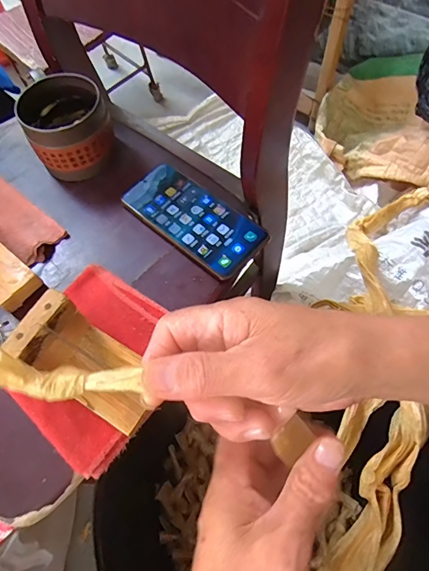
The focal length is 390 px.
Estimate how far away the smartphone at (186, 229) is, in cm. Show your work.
Edge pixels: (140, 180), (249, 261)
True span parallel to the image plane ≈ 15.1 cm
Apparent span = √((249 − 140)² + (261 − 180)²) = 136 px
Distance from the camera = focal length × true span / apparent span = 390 × 15.1 / 136 = 43.3 cm
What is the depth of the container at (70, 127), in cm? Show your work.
Edge pixels: (45, 76), (95, 175)
True span parallel to the image plane ≈ 13.1 cm
Apparent span = √((95 − 45)² + (175 − 76)²) = 111 px
Distance from the camera = focal length × true span / apparent span = 390 × 13.1 / 111 = 46.0 cm
